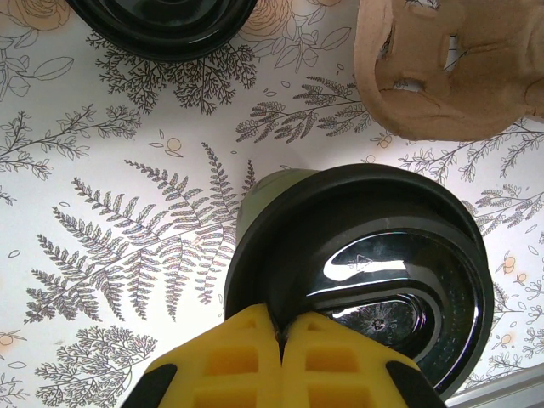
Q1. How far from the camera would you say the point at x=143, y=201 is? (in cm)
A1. 18.9 centimeters

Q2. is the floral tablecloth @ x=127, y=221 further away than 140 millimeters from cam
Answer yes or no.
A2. Yes

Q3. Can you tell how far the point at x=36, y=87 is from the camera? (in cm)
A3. 16.6 centimeters

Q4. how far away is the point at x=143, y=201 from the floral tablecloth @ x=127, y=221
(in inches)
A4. 0.6 inches

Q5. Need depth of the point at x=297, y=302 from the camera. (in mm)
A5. 84 millimeters

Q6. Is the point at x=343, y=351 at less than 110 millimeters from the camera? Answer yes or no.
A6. Yes

